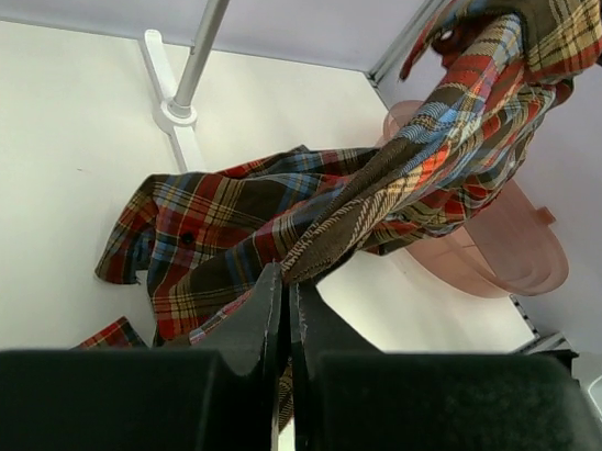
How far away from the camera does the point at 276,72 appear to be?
2.848ft

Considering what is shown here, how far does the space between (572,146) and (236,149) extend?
619mm

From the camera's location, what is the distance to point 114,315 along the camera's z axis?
0.452m

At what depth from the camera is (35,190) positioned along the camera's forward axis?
483 millimetres

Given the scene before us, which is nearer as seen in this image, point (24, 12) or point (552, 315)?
point (24, 12)

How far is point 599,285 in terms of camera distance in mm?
791

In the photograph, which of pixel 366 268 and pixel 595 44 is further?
pixel 366 268

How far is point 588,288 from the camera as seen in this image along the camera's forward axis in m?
0.806

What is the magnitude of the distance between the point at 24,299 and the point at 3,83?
305 millimetres

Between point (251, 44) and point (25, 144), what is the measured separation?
0.502 metres

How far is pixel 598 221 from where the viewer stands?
0.778 m

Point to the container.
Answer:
(489, 263)

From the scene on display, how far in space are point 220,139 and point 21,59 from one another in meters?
0.293

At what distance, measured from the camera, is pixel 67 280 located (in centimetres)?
44.7

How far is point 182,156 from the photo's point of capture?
1.965 feet

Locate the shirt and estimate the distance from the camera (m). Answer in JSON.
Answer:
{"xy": [401, 187], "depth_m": 0.142}

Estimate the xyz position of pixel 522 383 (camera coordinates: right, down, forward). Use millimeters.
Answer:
(17, 12, 33)

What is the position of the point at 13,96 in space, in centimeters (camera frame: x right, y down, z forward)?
(-37.0, -16.7, 53.6)

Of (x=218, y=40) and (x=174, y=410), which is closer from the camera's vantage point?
(x=174, y=410)
